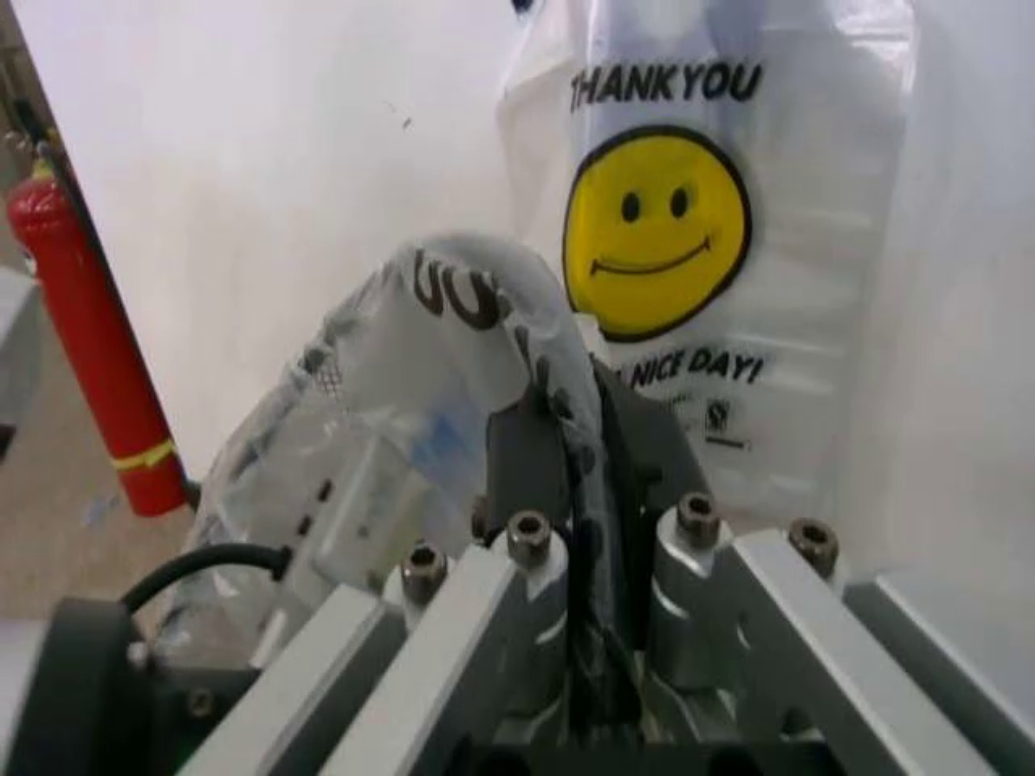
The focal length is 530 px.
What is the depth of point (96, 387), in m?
0.80
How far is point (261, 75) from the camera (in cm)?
52.1
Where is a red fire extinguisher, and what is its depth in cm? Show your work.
Position in the image: (91, 325)
Edge pixels: (68, 357), (129, 332)
Apparent span = √((129 - 68)² + (357 - 332)²) = 66 px
Actual span ≈ 10.3 cm
Distance = focal length × actual span / apparent span = 530 × 10.3 / 66 = 82.7 cm
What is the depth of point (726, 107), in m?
0.36
